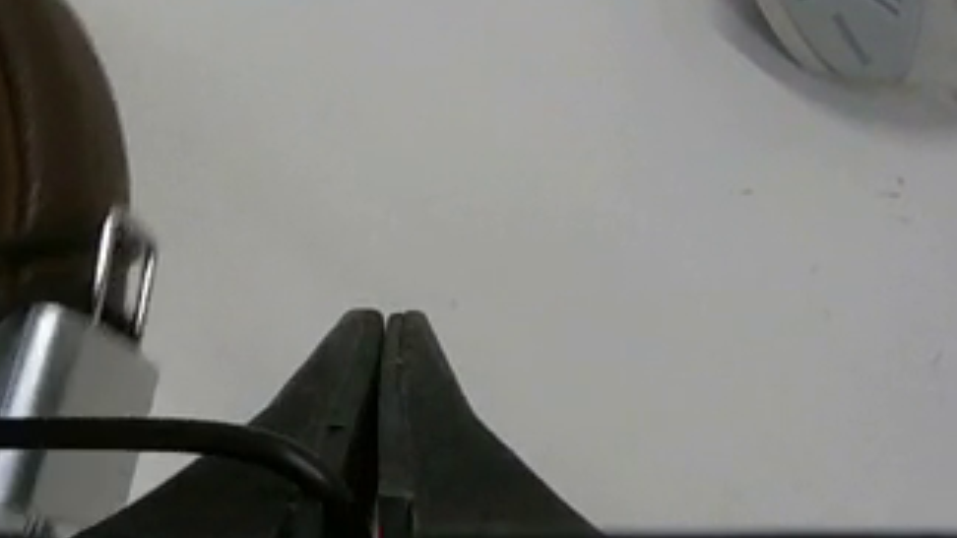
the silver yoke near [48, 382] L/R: Left
